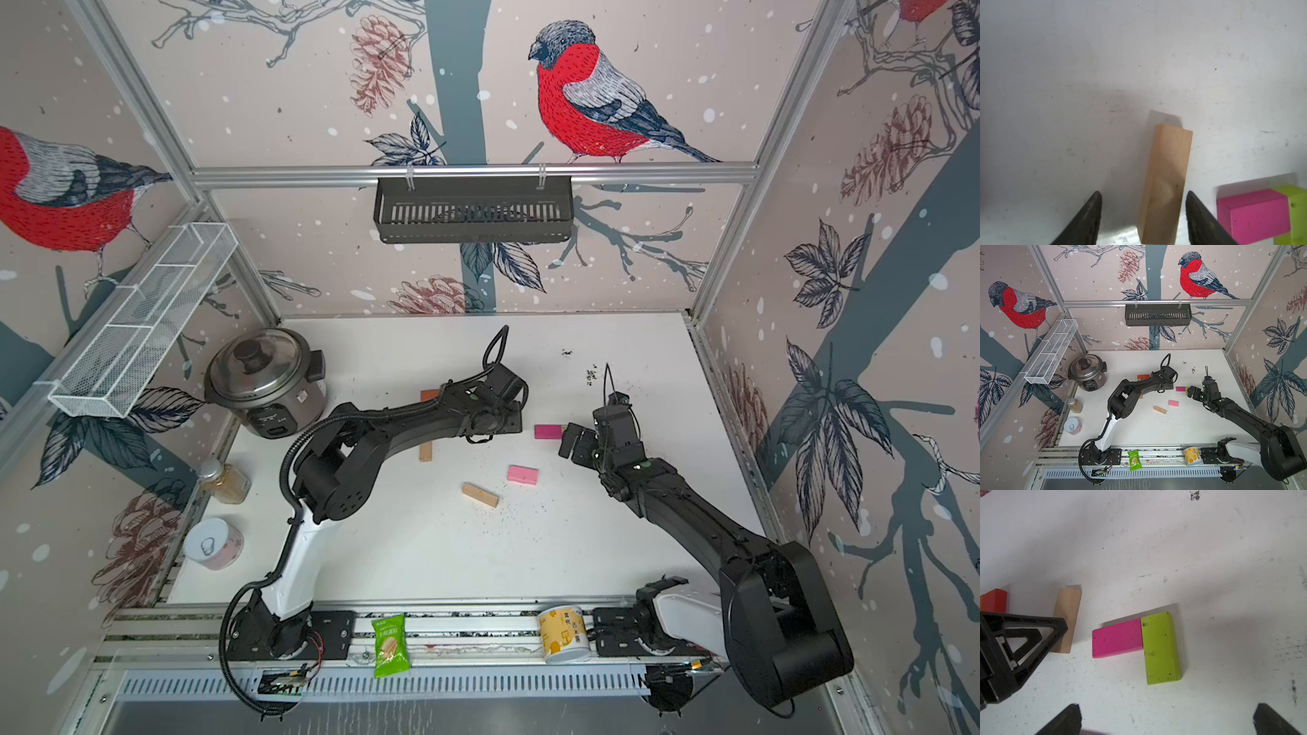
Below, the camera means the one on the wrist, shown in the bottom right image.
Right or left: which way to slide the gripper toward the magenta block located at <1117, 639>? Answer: The answer is left.
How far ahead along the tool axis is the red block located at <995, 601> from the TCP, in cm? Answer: The red block located at <995, 601> is 18.2 centimetres ahead.
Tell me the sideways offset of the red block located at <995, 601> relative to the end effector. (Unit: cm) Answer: Probably 26.3 centimetres left.
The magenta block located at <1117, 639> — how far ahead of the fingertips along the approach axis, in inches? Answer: 3.5 inches from the fingertips.
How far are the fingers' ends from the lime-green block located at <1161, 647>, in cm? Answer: Distance is 7.4 centimetres.
